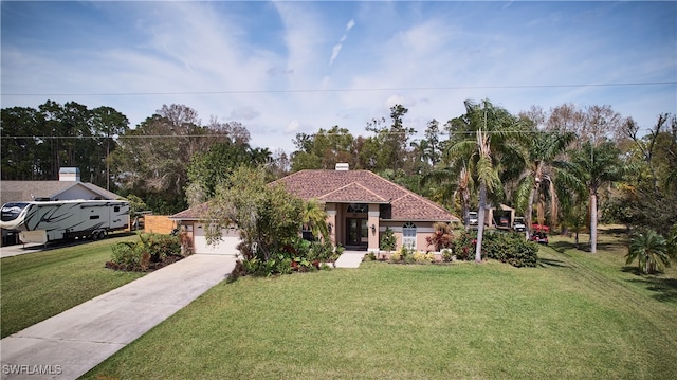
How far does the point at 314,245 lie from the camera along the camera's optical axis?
19531 mm

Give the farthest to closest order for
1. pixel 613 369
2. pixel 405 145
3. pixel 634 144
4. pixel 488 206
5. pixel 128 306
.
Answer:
pixel 405 145 > pixel 634 144 > pixel 488 206 > pixel 128 306 > pixel 613 369

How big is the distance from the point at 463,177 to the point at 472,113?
18.7 feet

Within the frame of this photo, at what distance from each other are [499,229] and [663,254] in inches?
722

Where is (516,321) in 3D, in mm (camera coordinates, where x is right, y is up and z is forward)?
(5987, -4406, 11664)

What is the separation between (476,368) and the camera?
8844 millimetres

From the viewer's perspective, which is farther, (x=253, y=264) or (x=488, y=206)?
(x=488, y=206)

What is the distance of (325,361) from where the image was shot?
9.32 m

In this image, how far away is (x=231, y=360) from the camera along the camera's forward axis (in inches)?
368

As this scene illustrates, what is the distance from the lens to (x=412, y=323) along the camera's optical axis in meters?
11.6

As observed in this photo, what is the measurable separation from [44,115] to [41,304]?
56.6 meters

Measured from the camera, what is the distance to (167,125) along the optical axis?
158 feet

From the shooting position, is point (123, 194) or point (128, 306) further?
point (123, 194)

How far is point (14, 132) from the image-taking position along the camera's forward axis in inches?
1965

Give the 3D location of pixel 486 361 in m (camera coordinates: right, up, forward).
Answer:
(3.90, -4.53, 9.19)

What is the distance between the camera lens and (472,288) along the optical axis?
1507cm

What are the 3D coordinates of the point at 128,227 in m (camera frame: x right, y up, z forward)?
(-20.11, -3.55, 33.25)

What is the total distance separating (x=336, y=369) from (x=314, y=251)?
10.4m

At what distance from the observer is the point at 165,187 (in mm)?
42594

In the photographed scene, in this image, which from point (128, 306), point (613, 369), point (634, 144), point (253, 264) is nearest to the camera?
point (613, 369)

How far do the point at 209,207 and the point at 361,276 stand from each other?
7817 millimetres

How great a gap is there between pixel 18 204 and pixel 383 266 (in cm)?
2404

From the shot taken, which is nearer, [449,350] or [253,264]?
[449,350]
